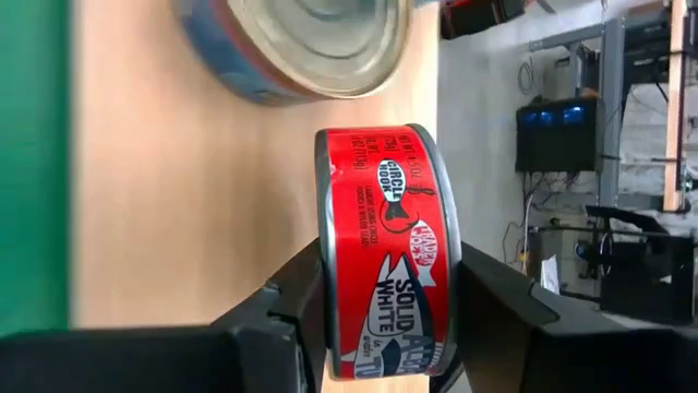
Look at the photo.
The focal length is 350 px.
What's the as-the-crow-flies distance from the red-labelled tin @ (381, 251) to point (253, 195) (cm)? -> 8.9
How far away from the viewer does point (253, 195) sit (cm)? -> 15.9
Give the depth of the red-labelled tin @ (381, 251) relative to the camera. Answer in cm. -> 8.7
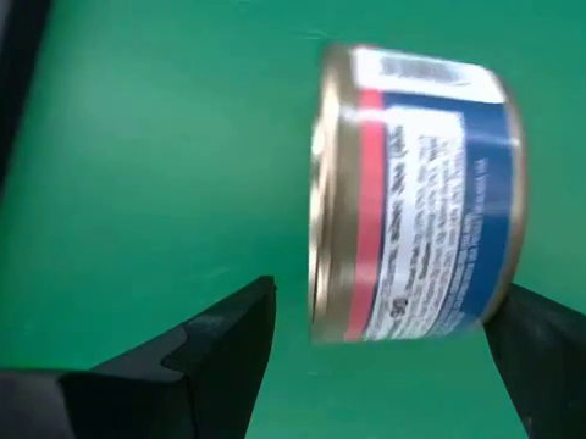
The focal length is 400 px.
What's the as-the-crow-flies distance from point (261, 417) to the blue tin @ (418, 194) (cm)? -> 13.3
How far away from the viewer does the blue tin @ (418, 194) sit (cm)? -> 7.4
Give the depth of point (474, 32) relative to the camera. Answer in cm. -> 15.2
